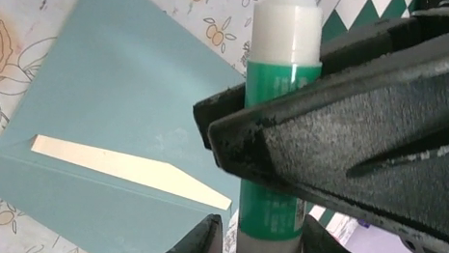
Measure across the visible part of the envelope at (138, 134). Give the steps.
Real span ≈ 15.6 cm
Opposite edges: (73, 242), (196, 39)
Apparent span = √((196 - 73)² + (242 - 39)²) = 237 px
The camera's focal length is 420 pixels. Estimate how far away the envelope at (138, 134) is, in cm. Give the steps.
Depth = focal length · real span / apparent span = 420 · 15.6 / 237 = 27.6 cm
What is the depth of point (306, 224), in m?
0.13
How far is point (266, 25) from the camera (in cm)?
10.0
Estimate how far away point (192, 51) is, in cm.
26.9
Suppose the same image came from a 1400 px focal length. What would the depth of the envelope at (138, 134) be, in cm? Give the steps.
Depth = focal length · real span / apparent span = 1400 · 15.6 / 237 = 92.2 cm
